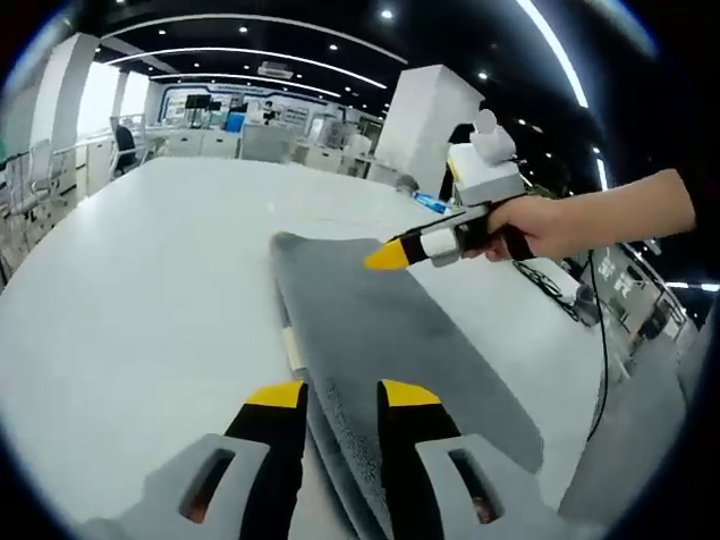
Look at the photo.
Depth-wise, of the white pillar at pixel (423, 117) and the grey towel at pixel (383, 327), the nearer is the grey towel.
Depth-wise, of pixel (212, 408) and pixel (305, 325), the nearer is pixel (212, 408).
Depth-wise, of pixel (228, 399) and pixel (238, 302), the nearer is pixel (228, 399).
Depth-wise, of the white table at pixel (145, 281) and pixel (193, 212), the nearer is the white table at pixel (145, 281).
Depth-wise, of pixel (307, 96) and pixel (223, 335), the nearer is pixel (223, 335).
The actual distance between pixel (305, 325) and the white pillar at pixel (423, 117) is close to 3580 mm.
